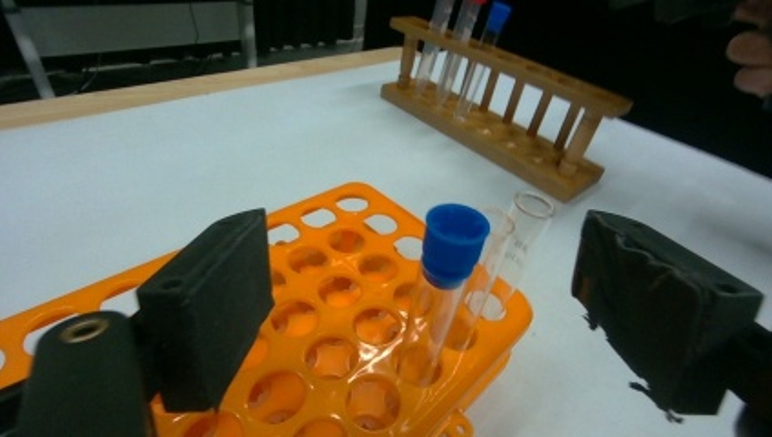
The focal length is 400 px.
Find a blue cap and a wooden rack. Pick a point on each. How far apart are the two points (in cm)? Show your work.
Blue cap: pixel (457, 223), depth ≈ 10.5 cm
Wooden rack: pixel (548, 161), depth ≈ 36.0 cm
Offset in the image plane ≈ 14.0 cm
Depth offset = 36.0 - 10.5 = 25.5 cm
Straight-line distance = √(offset in the image plane² + depth offset²) = √(14.0² + 25.5²) = 29.1 cm
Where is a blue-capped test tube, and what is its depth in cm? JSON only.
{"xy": [472, 68], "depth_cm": 36.9}
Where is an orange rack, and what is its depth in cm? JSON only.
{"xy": [317, 386], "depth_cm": 13.3}
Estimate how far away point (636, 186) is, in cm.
37.3
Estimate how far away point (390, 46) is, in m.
1.508
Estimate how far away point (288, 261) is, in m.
0.177
